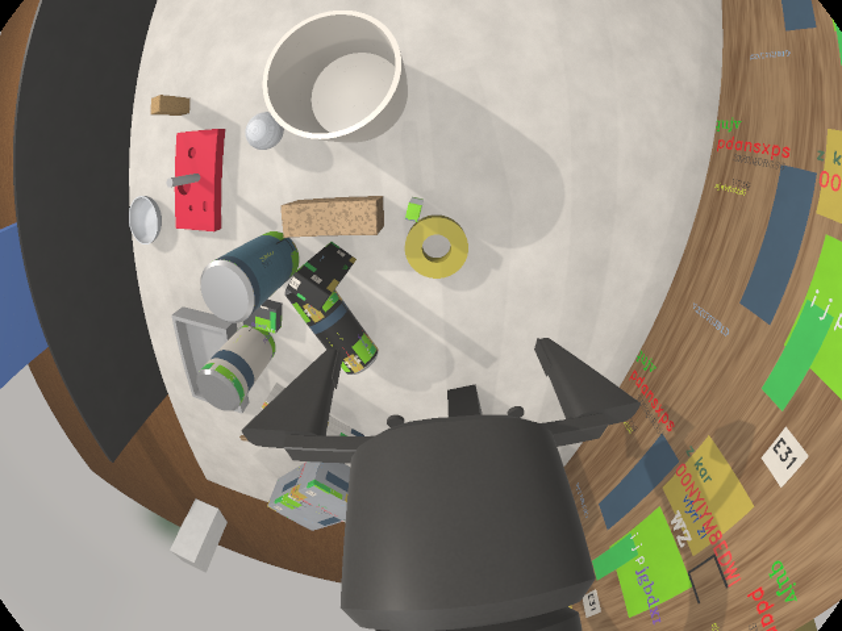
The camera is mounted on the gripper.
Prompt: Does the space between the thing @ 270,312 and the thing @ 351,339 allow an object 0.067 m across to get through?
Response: no

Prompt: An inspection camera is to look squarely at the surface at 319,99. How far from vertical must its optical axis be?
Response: 2°

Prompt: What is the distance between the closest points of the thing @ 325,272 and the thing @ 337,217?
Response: 0.017 m

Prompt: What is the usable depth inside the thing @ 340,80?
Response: 0.098 m

